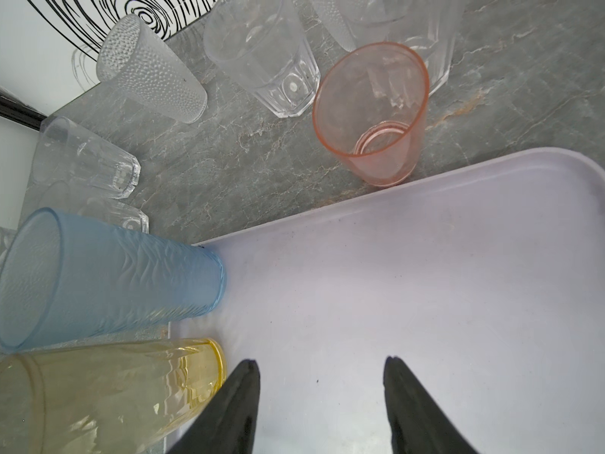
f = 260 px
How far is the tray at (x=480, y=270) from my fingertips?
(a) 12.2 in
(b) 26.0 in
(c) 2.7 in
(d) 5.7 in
d
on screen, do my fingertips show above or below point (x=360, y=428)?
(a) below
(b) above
b
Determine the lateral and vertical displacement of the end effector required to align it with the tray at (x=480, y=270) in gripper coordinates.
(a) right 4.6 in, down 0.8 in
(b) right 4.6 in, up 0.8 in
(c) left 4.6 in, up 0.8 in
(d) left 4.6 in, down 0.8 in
a
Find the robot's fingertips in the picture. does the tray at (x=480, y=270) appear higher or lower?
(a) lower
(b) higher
b
